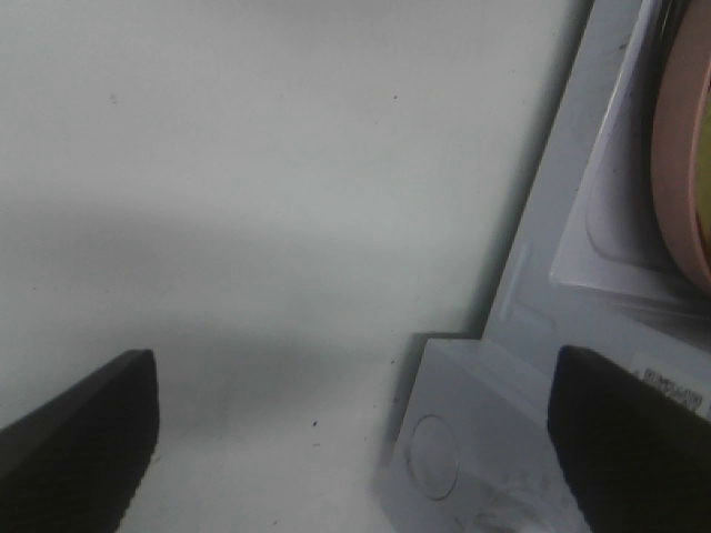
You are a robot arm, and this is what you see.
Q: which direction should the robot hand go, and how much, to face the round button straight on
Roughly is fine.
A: right: 37 millimeters; down: 114 millimeters
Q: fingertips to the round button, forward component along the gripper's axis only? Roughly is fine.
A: 107 millimeters
